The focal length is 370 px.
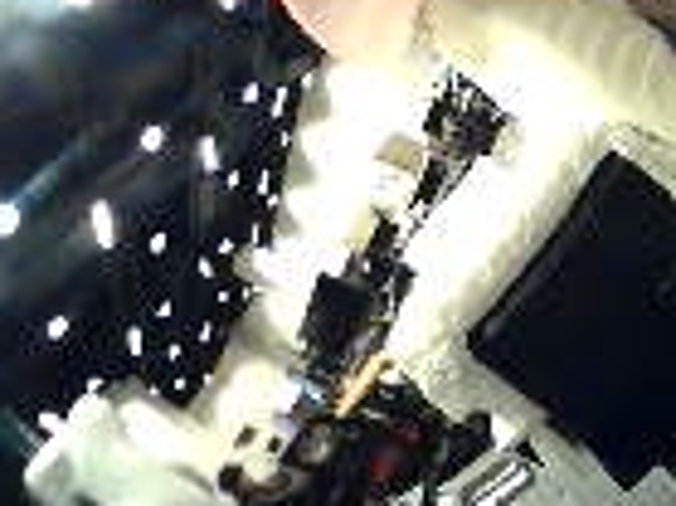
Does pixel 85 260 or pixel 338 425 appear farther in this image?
pixel 85 260

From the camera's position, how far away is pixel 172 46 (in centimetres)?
321.4

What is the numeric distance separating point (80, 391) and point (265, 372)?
9.951 ft

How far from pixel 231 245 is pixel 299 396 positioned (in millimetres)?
4313

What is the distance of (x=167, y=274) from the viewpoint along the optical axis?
5322 mm

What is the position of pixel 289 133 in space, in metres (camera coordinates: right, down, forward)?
(-0.871, -2.013, 6.210)

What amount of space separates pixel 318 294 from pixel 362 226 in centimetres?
401.2

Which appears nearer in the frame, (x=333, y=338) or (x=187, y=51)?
(x=333, y=338)

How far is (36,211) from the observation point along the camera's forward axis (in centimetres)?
302.2

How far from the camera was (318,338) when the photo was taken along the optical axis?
2.479 metres

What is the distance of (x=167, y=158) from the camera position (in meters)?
4.116

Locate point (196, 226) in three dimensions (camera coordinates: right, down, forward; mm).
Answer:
(-2033, -303, 5320)

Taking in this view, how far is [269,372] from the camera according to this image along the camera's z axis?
22.185 feet

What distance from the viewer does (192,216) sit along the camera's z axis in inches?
201.16

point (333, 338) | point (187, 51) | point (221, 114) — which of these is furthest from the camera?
point (221, 114)

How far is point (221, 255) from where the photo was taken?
6296 mm

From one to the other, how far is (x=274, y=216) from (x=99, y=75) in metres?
4.464

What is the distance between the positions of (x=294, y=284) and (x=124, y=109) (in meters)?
4.585

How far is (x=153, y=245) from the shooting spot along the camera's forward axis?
4.756 meters

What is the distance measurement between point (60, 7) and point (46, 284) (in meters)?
2.834

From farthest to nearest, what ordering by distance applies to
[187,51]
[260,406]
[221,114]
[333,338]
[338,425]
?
[260,406] → [221,114] → [187,51] → [333,338] → [338,425]

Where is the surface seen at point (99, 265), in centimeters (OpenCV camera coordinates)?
(-277.1, 31.9, 409.6)
